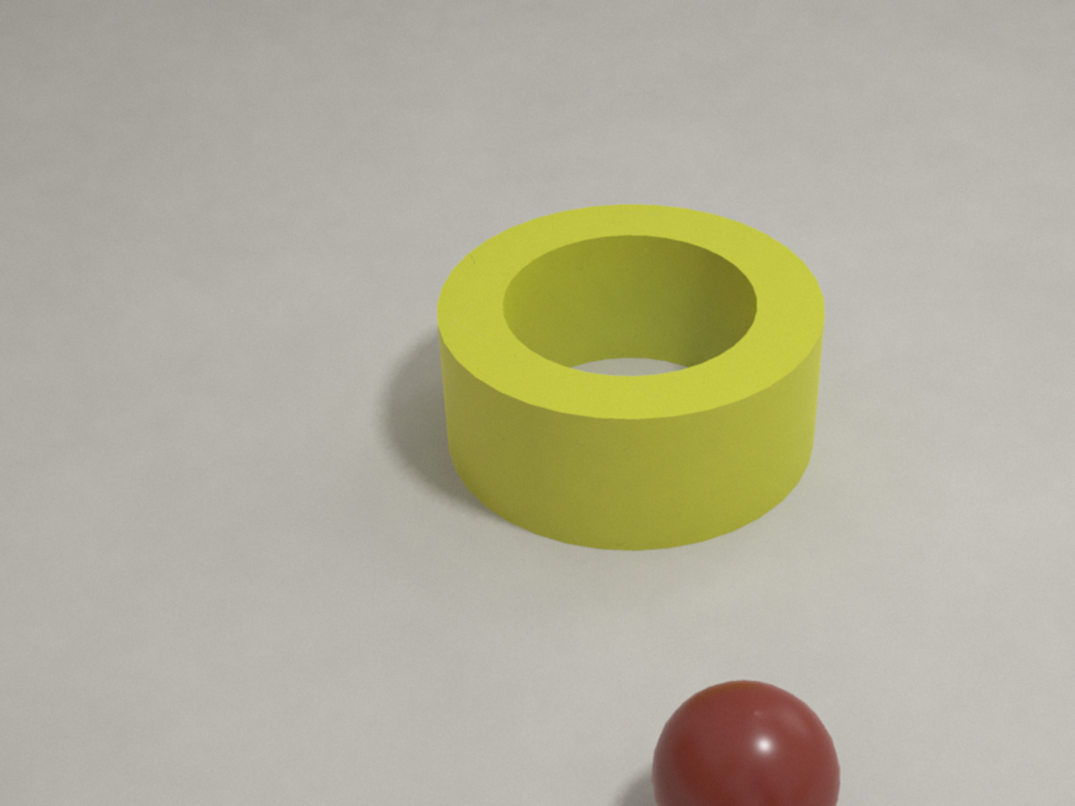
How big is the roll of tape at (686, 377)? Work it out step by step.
Real span: about 11.0 cm
Edge pixels: (442, 377), (819, 377)
Span in pixels = 819 - 442 = 377 px
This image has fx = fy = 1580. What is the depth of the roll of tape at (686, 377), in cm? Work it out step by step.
Distance from the camera = focal length * real span / span in pixels = 1580 * 11.0 / 377 = 46.1 cm
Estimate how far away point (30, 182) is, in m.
0.645
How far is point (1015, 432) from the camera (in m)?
0.492
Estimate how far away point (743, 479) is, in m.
0.450
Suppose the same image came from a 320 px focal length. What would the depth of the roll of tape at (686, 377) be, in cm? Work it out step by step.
Distance from the camera = focal length * real span / span in pixels = 320 * 11.0 / 377 = 9.3 cm
